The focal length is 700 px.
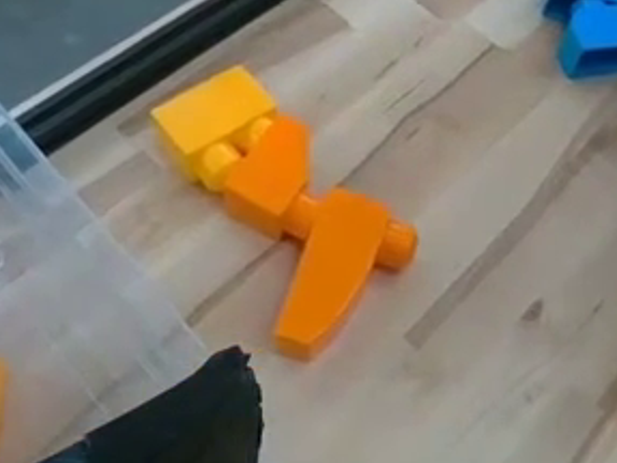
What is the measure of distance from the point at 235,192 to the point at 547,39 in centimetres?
27.2

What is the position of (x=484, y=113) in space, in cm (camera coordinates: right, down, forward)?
(12.2, -8.2, 47.3)

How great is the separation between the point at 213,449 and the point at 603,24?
18.91 inches

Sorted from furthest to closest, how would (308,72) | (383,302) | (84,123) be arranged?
(308,72), (84,123), (383,302)

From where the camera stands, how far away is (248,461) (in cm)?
9.7

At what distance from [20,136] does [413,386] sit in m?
0.229

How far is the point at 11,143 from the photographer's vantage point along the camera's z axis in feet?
0.889

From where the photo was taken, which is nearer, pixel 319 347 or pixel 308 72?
pixel 319 347

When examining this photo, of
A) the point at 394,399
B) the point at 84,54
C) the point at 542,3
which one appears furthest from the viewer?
the point at 84,54

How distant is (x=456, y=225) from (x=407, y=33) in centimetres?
15.8

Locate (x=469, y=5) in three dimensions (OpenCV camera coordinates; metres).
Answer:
(0.123, -0.171, 0.522)

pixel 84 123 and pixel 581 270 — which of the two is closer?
pixel 581 270

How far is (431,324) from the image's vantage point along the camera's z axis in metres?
0.399

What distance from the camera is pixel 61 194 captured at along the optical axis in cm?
26.3

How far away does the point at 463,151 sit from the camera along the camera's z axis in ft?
1.503

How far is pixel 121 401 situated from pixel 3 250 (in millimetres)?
112

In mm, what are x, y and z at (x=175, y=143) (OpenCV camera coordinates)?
(-74, -50, 418)

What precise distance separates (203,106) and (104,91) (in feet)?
0.223

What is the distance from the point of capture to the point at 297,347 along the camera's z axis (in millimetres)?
371

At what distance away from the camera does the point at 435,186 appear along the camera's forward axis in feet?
1.457

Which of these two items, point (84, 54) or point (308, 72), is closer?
point (308, 72)

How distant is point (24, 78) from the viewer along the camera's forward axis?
5.047 feet

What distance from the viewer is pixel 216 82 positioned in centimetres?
43.8
